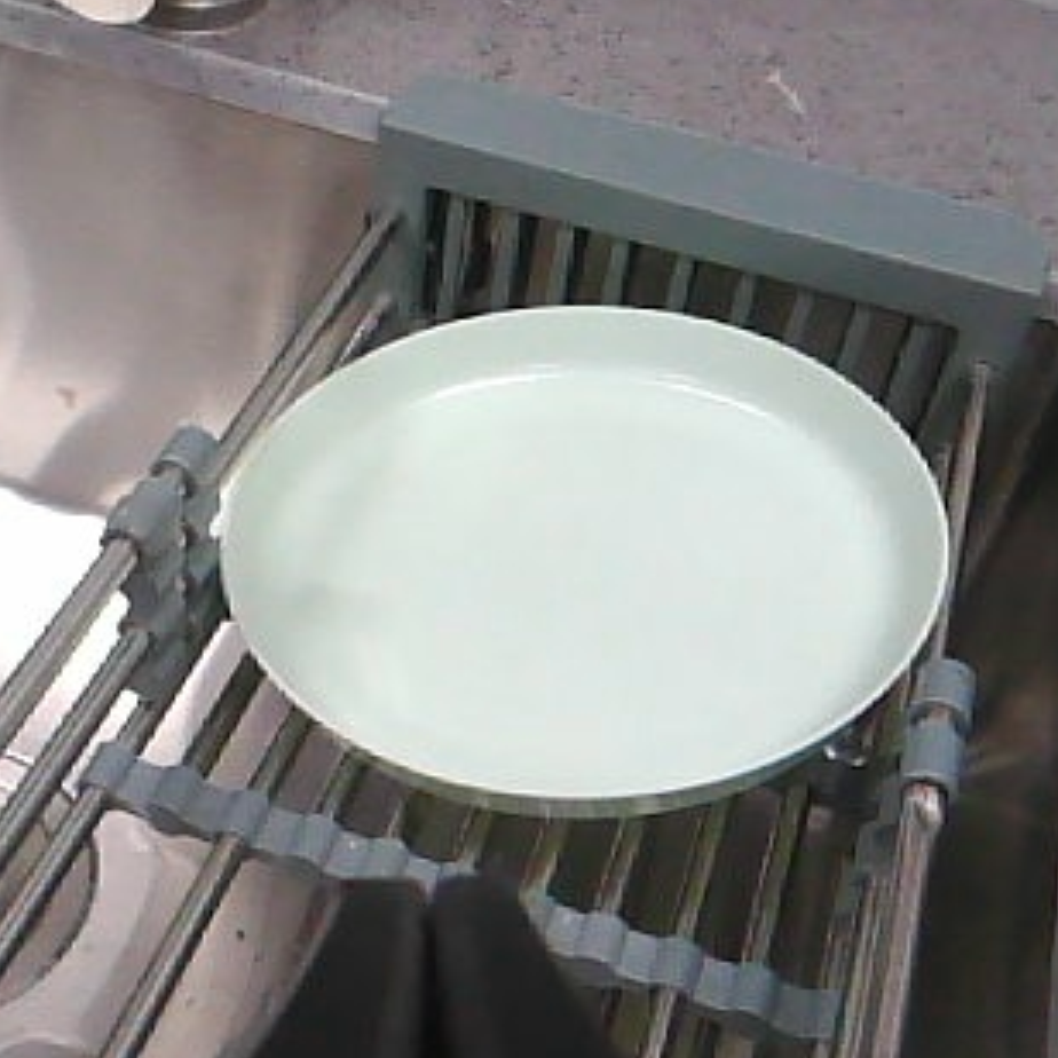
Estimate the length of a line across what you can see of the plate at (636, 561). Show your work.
True size: about 17.0 cm
Endpoints: (224, 561), (946, 561)
Size in the image = 946 - 224 = 722 px
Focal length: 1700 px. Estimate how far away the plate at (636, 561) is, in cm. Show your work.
Depth = focal length * true size / size in the image = 1700 * 17.0 / 722 = 40.0 cm
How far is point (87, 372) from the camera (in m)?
0.579
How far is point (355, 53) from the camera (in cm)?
51.4
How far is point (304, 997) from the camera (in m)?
0.097
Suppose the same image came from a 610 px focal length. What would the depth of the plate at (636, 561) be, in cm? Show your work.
Depth = focal length * true size / size in the image = 610 * 17.0 / 722 = 14.4 cm
